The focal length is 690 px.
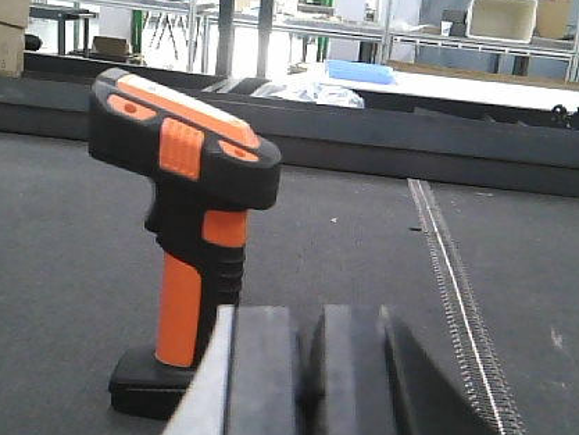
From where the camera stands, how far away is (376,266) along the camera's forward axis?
0.625m

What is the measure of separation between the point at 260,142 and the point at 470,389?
8.44 inches

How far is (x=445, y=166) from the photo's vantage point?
90.6 cm

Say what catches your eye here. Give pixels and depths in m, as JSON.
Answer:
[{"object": "scanner gun", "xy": [189, 221], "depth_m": 0.360}]

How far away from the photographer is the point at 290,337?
105mm

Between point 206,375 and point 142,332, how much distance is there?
38.9 cm

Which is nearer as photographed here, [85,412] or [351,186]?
[85,412]

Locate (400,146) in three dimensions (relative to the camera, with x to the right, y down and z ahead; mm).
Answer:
(147, -94, 904)

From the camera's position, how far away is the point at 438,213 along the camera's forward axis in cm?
78.0

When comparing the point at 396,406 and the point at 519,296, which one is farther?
the point at 519,296

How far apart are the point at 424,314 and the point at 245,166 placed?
25.6 cm

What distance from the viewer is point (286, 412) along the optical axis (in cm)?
9.1

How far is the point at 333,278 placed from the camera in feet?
1.937

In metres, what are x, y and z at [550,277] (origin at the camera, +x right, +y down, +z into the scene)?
(0.239, 0.054, 0.632)

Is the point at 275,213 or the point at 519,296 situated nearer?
the point at 519,296

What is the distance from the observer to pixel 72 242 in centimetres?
60.8

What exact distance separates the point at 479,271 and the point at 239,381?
1.847ft

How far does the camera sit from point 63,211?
0.676 m
